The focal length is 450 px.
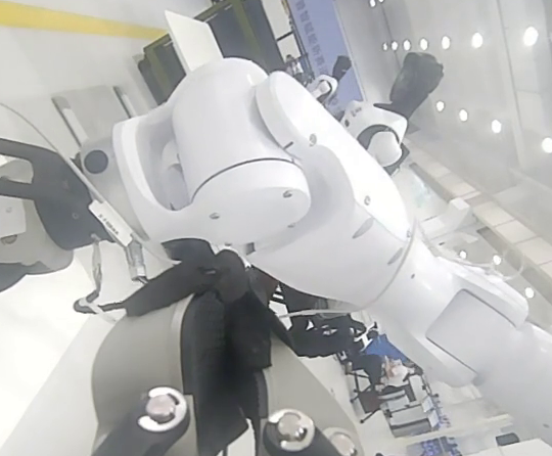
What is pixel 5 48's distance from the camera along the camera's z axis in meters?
1.799

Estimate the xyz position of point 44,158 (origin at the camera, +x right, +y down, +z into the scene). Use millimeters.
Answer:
(-129, -35, 252)

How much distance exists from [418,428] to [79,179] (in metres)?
5.806

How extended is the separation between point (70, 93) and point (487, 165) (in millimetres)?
6299

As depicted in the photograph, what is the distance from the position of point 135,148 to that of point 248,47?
9.604 feet

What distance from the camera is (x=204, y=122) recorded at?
28.7cm

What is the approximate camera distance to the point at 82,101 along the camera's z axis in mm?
2167

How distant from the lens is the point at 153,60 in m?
2.969

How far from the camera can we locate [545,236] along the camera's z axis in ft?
21.130

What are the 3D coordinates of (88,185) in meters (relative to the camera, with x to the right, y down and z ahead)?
(-0.111, -0.022, 0.267)

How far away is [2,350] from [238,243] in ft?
0.845

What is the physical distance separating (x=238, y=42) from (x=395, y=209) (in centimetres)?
292.5

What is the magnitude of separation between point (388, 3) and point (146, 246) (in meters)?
7.889

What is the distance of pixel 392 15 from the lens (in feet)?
24.175

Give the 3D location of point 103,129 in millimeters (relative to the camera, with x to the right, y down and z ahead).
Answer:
(-843, -445, 2252)

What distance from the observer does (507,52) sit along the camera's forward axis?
632.2 centimetres

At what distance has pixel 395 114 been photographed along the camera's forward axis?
227.8 centimetres

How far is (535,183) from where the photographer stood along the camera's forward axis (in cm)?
645.4
